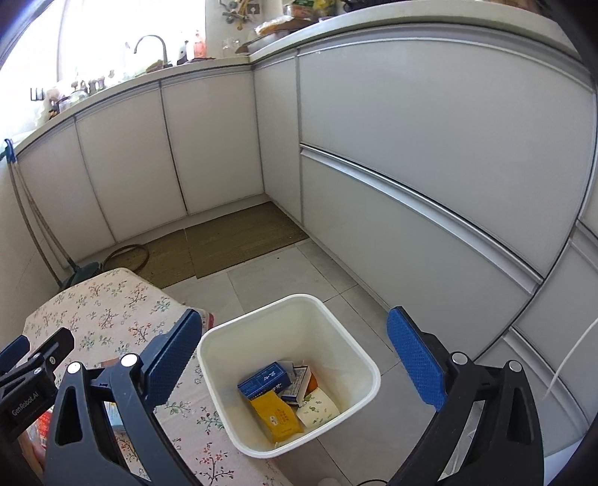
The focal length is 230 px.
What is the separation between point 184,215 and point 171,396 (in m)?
0.916

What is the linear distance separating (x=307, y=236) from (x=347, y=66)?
27.61 inches

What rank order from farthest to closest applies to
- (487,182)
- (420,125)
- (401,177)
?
(401,177)
(420,125)
(487,182)

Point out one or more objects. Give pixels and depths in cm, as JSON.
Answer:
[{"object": "yellow packet", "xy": [279, 414], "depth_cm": 38.5}, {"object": "white bin", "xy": [359, 355], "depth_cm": 30.4}]

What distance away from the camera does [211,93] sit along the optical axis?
76.1cm

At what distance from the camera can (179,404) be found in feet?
0.789

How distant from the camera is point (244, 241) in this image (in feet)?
3.190

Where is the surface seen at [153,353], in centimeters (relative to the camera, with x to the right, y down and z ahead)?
(-5.1, 3.9, 6.6)

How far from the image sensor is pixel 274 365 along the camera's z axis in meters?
0.470

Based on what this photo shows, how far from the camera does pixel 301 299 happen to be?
1.302ft

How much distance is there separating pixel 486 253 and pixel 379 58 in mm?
407

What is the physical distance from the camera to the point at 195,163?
0.903 m

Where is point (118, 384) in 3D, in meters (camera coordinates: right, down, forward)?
(-0.055, 0.042, 0.046)

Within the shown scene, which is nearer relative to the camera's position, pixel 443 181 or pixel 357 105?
pixel 443 181

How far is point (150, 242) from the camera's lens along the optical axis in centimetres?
100.3

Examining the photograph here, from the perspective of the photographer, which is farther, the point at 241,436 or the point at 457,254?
the point at 457,254

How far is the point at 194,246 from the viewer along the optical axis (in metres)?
0.961

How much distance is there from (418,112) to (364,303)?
1.855ft
